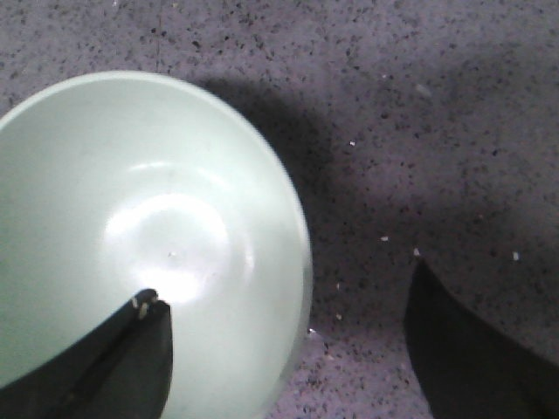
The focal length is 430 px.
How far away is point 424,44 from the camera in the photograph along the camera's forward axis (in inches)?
7.26

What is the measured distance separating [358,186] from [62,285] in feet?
0.447

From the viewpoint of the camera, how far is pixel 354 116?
0.187 meters

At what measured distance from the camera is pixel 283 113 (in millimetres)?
191

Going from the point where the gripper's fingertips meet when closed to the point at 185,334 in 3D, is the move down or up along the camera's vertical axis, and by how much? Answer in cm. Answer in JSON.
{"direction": "down", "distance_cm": 2.8}

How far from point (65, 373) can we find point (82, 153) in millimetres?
119

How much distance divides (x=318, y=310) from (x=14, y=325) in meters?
0.121

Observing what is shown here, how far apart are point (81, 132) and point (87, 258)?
0.205 ft

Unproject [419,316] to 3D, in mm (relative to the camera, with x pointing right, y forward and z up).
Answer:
(33, 105, -28)

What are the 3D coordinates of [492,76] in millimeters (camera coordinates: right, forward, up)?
(87, 180, 52)

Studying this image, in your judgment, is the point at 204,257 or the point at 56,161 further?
the point at 204,257

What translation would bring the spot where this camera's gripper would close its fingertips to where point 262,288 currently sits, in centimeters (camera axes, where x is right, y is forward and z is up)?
(-0.9, 6.2, -0.5)

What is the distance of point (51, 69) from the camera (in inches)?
8.22

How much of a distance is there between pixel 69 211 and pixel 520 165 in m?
0.192

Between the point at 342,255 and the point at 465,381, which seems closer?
the point at 465,381

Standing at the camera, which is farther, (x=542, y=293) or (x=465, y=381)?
(x=542, y=293)

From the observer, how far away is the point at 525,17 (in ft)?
0.588

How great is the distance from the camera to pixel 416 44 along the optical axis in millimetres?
185

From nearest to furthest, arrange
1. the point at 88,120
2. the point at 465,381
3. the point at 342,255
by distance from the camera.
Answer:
the point at 465,381 < the point at 88,120 < the point at 342,255

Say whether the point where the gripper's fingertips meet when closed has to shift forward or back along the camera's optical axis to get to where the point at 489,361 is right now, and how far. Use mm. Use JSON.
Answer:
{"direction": "back", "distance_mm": 42}

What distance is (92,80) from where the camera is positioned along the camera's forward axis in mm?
146

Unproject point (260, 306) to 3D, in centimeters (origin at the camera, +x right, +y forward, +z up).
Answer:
(-0.9, 17.7, -4.4)

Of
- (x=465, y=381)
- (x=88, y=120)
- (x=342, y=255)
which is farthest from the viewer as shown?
(x=342, y=255)

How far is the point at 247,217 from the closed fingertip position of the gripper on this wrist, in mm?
74

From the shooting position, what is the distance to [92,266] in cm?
19.8

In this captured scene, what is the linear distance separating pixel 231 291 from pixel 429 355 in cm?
10.6

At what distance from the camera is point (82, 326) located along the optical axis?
0.624 feet
